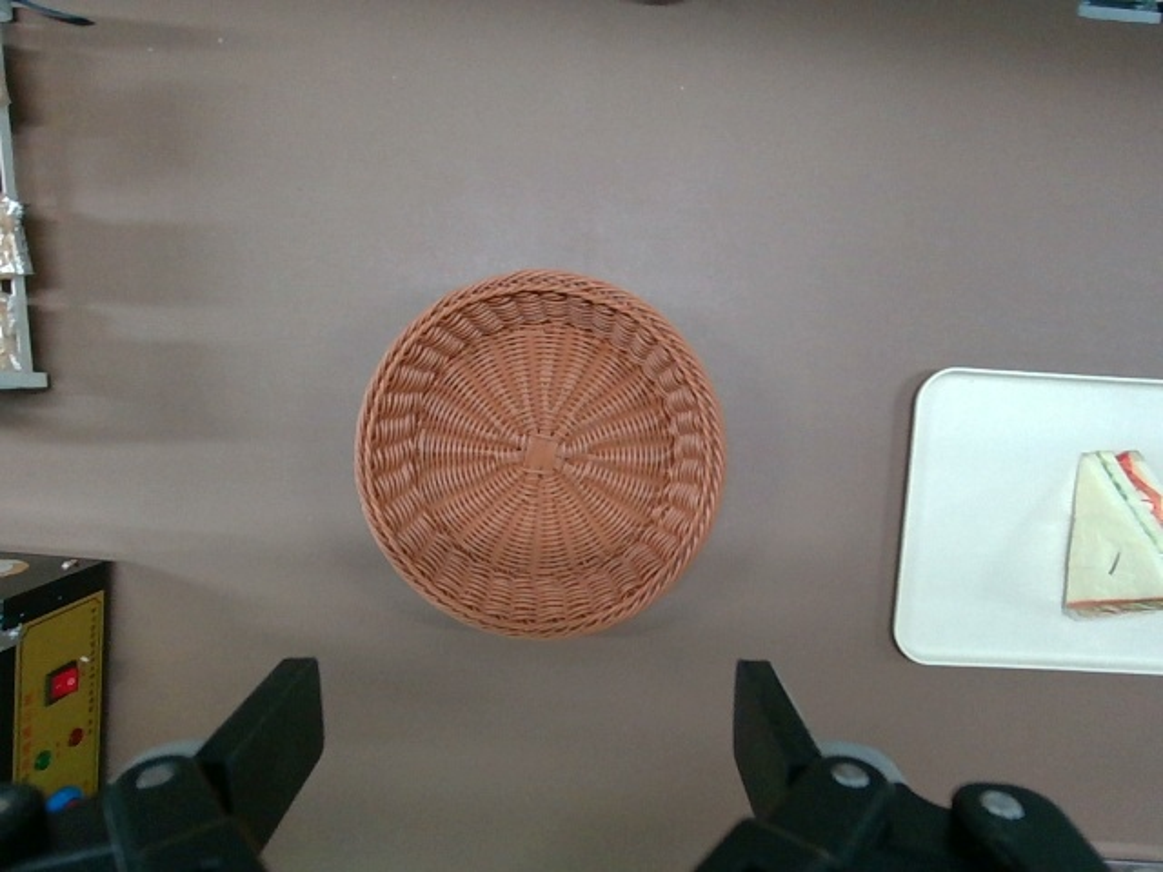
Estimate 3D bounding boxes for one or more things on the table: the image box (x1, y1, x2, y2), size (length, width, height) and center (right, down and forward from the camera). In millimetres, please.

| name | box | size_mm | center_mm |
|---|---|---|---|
| round wicker basket | [356, 271, 725, 638] | [283, 282, 59] | [-33, 16, 585] |

